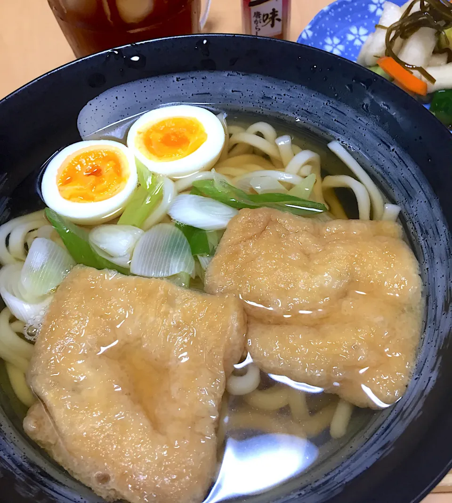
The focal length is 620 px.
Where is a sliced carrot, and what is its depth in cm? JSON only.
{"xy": [402, 75], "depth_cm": 40.1}
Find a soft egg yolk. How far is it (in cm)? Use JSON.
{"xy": [92, 176], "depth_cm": 32.2}
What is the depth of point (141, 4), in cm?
33.4
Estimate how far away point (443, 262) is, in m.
0.28
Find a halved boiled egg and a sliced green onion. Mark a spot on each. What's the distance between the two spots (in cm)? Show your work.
Halved boiled egg: pixel (177, 140), depth ≈ 33.6 cm
Sliced green onion: pixel (256, 199), depth ≈ 31.7 cm
Gap in the image plane ≈ 5.3 cm
Depth gap = 33.6 - 31.7 = 1.9 cm
Straight-line distance = sqrt(gap in the image plane^2 + depth gap^2) = sqrt(5.3^2 + 1.9^2) = 5.6 cm
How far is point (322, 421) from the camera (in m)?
0.28
